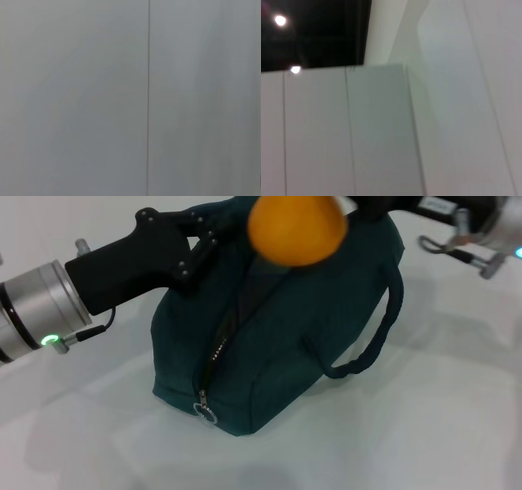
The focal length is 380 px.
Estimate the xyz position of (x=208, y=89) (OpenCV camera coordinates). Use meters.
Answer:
(0.181, -0.020, 0.899)

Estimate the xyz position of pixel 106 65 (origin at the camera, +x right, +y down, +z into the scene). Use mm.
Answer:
(-35, -48, 568)

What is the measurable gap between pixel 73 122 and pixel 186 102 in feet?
1.164

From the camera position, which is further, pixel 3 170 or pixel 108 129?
pixel 108 129

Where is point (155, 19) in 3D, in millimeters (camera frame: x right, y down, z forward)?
(45, -140, 699)

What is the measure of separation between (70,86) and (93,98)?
50 millimetres

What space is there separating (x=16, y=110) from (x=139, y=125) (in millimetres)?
260

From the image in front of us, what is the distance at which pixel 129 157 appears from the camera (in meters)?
0.610

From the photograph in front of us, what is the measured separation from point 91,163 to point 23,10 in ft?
0.717

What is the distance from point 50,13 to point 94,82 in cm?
11.4

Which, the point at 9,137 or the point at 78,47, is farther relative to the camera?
the point at 78,47

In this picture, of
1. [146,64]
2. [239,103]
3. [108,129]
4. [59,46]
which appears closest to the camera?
[59,46]

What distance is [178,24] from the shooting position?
0.776m

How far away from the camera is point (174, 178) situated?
2.436 feet

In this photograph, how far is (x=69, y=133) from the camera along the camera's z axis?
0.493m

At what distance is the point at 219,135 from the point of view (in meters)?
0.958

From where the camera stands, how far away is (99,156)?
1.786 ft

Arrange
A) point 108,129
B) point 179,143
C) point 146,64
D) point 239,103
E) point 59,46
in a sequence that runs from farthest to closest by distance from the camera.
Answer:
point 239,103 → point 179,143 → point 146,64 → point 108,129 → point 59,46

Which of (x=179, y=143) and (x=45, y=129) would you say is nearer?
(x=45, y=129)

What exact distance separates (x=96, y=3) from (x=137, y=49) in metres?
0.121

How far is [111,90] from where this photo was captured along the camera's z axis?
576 mm

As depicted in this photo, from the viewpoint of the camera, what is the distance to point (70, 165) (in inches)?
19.31

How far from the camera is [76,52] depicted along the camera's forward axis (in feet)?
1.681
